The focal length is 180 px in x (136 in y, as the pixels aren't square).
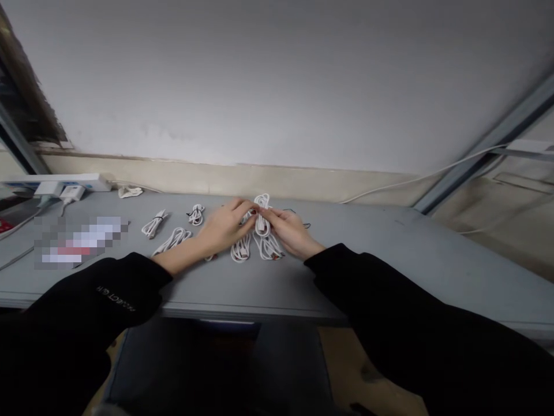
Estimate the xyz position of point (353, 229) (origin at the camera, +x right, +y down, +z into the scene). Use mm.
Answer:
(173, 68, 502)

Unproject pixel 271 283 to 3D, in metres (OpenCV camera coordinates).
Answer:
(-0.011, 0.159, 0.298)

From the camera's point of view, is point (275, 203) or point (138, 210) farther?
point (275, 203)

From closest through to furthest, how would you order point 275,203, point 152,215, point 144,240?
point 144,240 < point 152,215 < point 275,203

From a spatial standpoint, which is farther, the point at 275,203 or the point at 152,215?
the point at 275,203

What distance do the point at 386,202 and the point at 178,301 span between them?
2.219 ft

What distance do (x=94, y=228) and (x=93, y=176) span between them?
23.3 centimetres

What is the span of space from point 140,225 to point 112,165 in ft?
0.906

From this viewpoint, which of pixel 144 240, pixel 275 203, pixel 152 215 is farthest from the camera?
pixel 275 203

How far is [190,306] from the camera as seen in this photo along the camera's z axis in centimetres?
22.2

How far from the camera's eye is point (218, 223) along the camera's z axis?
0.814 ft

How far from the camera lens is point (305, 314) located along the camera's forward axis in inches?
10.84

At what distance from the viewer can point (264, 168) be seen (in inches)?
20.39

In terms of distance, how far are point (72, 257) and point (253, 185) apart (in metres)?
0.466

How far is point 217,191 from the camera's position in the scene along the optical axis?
20.94 inches

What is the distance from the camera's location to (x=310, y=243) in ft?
0.973

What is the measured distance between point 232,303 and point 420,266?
34.0 cm

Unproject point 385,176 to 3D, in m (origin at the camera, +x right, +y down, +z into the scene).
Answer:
(0.282, -0.113, 0.599)

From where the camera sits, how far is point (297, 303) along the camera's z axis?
28.4 centimetres

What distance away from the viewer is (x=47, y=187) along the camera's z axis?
32.0 centimetres

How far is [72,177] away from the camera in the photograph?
355 millimetres

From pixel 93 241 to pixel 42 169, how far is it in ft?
1.288

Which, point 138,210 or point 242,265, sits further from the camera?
point 138,210
